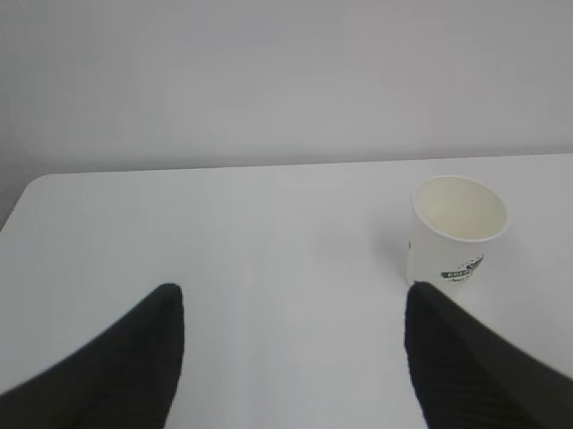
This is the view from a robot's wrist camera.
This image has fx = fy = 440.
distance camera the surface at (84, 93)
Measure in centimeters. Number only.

57.1

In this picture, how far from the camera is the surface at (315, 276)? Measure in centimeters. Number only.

49.5

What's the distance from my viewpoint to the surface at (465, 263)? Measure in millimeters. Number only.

410

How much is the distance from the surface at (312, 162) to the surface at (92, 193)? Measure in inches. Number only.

12.4

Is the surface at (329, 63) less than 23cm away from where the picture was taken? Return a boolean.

false

